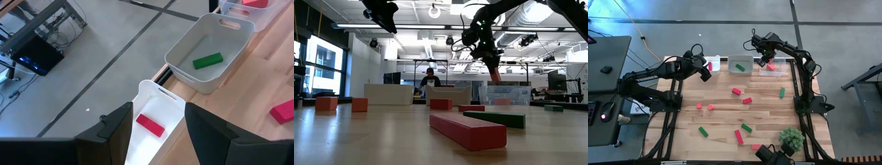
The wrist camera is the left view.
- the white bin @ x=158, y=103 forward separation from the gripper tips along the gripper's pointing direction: 27.2 centimetres.
